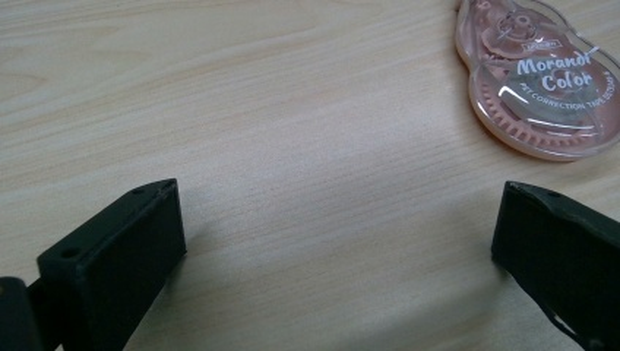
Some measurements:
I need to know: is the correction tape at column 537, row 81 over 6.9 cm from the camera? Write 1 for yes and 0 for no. 1
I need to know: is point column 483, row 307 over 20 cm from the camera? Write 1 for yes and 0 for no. 0
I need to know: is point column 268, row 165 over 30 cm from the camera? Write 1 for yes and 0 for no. 0
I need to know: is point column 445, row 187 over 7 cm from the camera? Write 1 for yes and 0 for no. 1
